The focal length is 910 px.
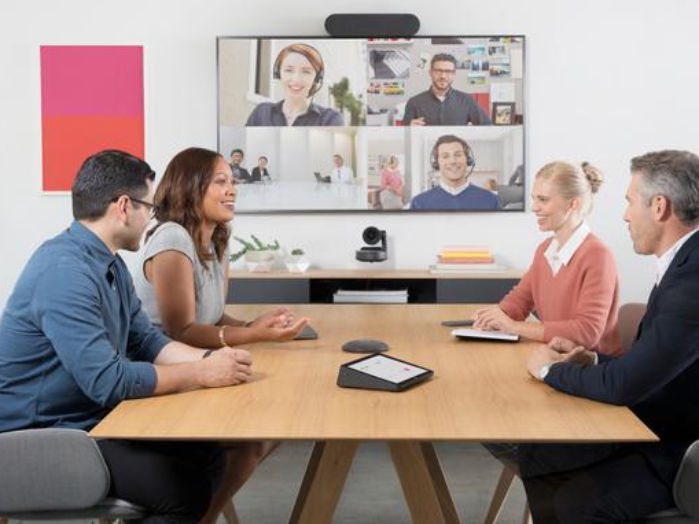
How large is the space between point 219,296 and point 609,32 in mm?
2873

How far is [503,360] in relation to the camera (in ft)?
8.75

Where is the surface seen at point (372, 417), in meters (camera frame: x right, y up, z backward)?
(0.05, -0.34, -2.02)

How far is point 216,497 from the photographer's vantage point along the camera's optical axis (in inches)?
103

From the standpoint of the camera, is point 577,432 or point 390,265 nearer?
point 577,432

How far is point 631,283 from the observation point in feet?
16.6

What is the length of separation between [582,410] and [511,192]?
3032 mm

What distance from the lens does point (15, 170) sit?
5.03 meters

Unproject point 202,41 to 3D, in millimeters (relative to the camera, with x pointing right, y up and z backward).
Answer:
(-799, 1200, -5012)

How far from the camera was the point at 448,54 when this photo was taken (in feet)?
16.2

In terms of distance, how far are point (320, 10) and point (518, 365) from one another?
118 inches

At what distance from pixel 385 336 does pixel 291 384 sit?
781 millimetres

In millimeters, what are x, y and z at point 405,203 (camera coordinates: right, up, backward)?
(311, 322, -5043)

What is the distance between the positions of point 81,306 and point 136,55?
119 inches

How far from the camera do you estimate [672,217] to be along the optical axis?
2.37 m

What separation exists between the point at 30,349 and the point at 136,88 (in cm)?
292

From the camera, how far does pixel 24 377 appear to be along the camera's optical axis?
238cm

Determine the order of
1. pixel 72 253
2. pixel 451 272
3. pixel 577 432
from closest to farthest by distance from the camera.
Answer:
pixel 577 432 < pixel 72 253 < pixel 451 272

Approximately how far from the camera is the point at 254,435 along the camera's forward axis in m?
1.88

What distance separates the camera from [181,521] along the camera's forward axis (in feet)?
7.60

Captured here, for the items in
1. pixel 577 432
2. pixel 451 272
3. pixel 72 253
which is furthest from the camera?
pixel 451 272

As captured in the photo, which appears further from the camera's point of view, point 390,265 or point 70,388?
point 390,265
